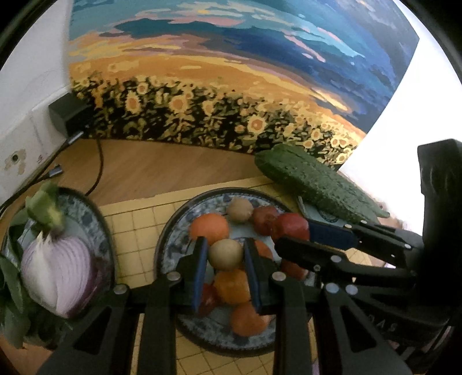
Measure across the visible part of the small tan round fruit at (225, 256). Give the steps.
Real size ≈ 2.2 cm
Opposite edges: (225, 238), (225, 271)
Size in pixels = 271 - 238 = 33 px
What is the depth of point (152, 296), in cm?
6.2
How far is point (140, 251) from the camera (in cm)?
15.1
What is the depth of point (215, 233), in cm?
14.4
